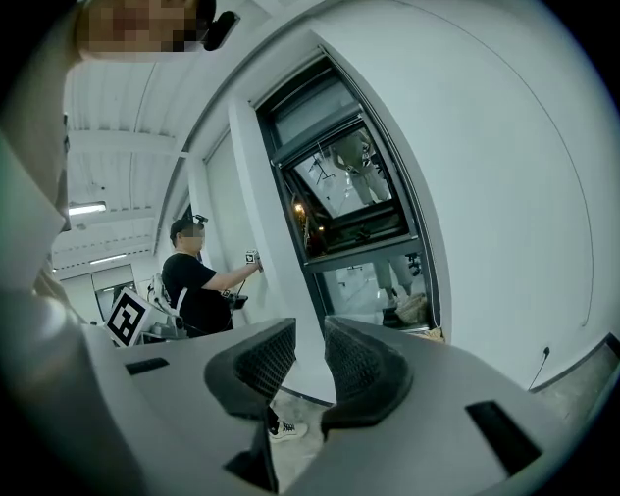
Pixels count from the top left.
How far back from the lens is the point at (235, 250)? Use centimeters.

129.5 centimeters

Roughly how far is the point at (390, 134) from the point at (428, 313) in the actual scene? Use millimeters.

1137 millimeters

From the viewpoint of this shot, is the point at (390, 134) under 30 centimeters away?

no

